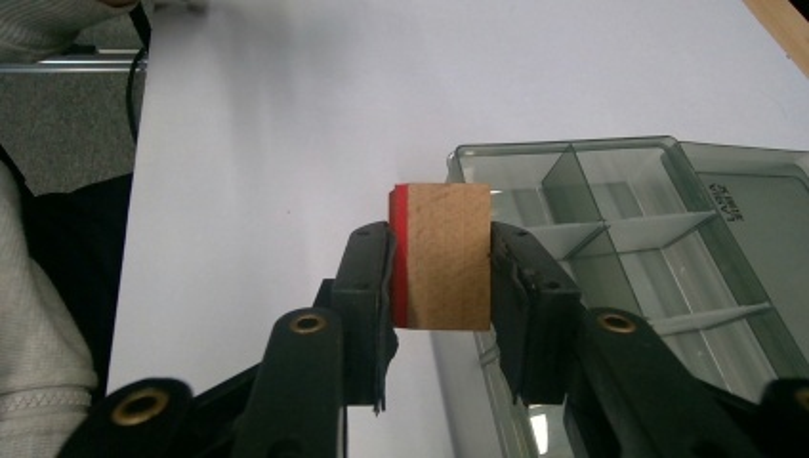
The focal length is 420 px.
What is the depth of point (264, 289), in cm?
20.2
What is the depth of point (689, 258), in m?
0.229
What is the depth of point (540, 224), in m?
0.239
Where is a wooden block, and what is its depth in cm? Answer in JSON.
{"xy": [439, 212], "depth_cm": 8.3}
